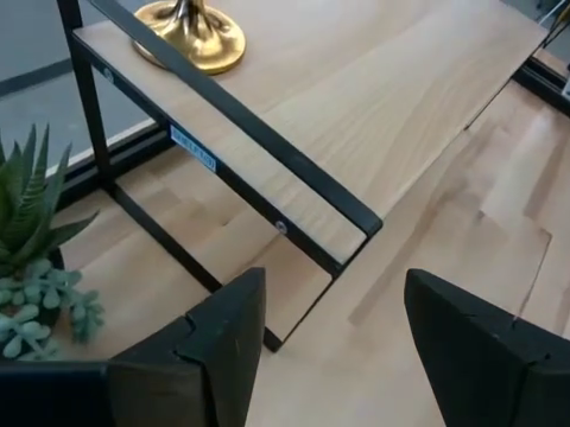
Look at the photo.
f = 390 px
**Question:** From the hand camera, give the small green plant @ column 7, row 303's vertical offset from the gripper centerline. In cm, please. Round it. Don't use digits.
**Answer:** down by six centimetres

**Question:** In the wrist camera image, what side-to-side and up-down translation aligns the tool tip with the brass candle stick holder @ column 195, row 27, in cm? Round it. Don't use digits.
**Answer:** left by seven centimetres and up by eight centimetres

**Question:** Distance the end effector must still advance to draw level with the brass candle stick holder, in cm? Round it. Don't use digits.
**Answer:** fourteen centimetres

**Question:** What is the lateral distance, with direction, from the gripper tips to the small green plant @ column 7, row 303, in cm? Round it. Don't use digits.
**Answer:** left by seventeen centimetres

